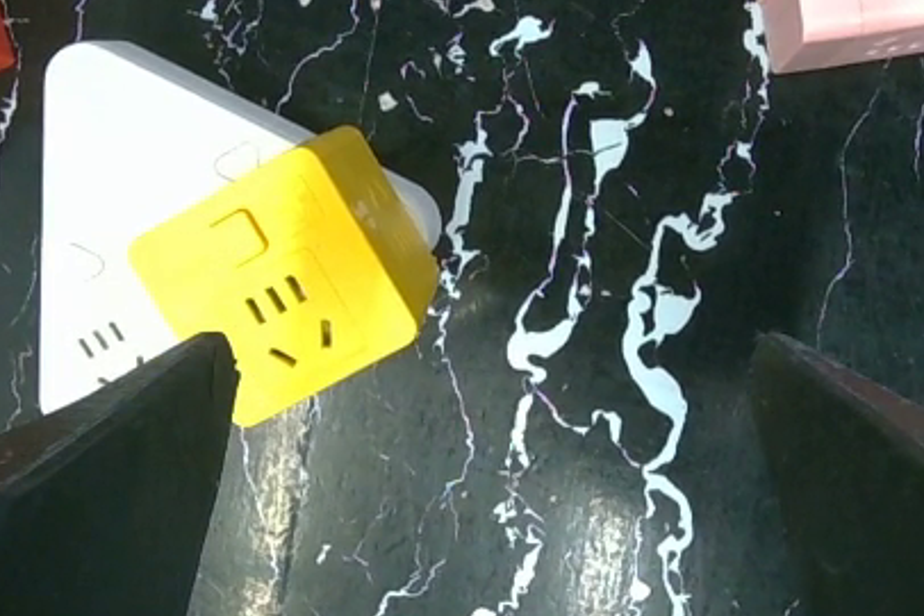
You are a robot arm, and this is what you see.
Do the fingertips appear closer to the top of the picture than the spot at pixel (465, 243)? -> No.
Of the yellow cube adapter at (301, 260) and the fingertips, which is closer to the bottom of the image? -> The fingertips are nearer the bottom of the image than the yellow cube adapter at (301, 260).
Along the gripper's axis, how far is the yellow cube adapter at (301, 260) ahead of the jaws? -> Moving straight along its axis, the tool tip reaches the level of the yellow cube adapter at (301, 260) after 63mm.
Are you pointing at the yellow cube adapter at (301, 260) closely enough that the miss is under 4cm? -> No.
